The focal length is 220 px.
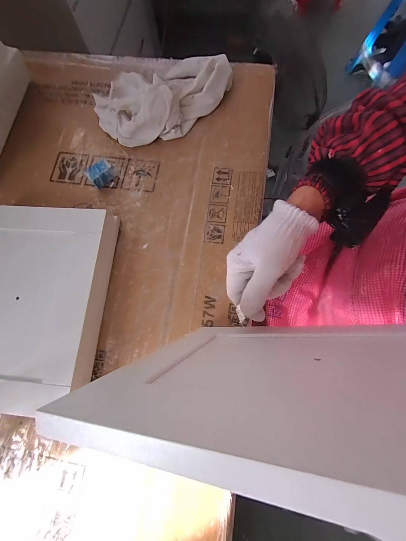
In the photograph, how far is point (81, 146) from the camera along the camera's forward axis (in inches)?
16.04

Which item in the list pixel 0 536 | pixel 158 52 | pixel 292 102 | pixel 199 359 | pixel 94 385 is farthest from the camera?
pixel 158 52

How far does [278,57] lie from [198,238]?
99.3 cm

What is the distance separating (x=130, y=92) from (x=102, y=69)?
0.136 meters

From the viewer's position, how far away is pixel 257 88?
0.429 m

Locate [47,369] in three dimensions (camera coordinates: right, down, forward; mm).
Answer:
(-205, 131, 286)

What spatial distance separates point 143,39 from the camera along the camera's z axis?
122.9cm

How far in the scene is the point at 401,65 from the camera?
1154 mm

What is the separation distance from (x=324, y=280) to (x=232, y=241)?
0.164 meters

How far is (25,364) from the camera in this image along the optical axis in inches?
11.33

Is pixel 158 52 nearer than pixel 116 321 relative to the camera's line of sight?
No

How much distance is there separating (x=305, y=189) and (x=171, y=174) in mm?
240

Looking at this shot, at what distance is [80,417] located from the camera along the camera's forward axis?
108mm

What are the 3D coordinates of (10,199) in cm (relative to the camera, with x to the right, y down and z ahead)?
(-34.0, -12.5, 38.4)

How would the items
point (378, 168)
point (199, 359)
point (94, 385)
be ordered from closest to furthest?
point (94, 385)
point (199, 359)
point (378, 168)

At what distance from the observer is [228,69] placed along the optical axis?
1.343ft

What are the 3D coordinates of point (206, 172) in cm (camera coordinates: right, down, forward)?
(0.5, -17.4, 38.4)

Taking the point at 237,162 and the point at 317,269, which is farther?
the point at 237,162

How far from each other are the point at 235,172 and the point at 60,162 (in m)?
0.319

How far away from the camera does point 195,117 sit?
0.407 m

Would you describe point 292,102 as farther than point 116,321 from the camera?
Yes

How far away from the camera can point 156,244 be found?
0.356m

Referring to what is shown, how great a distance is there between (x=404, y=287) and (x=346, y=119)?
0.651ft
